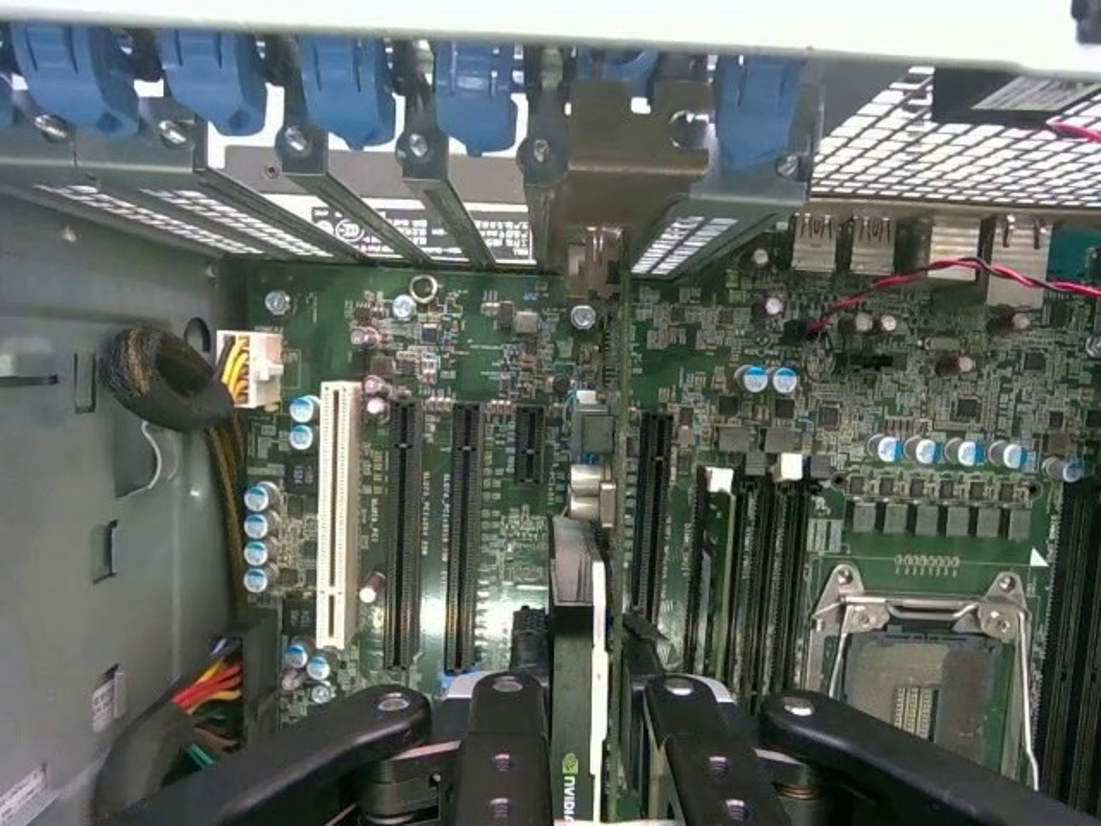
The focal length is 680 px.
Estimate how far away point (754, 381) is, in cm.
21.7
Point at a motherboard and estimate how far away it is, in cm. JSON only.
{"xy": [823, 506], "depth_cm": 22.5}
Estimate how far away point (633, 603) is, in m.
0.226
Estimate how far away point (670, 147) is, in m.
0.103
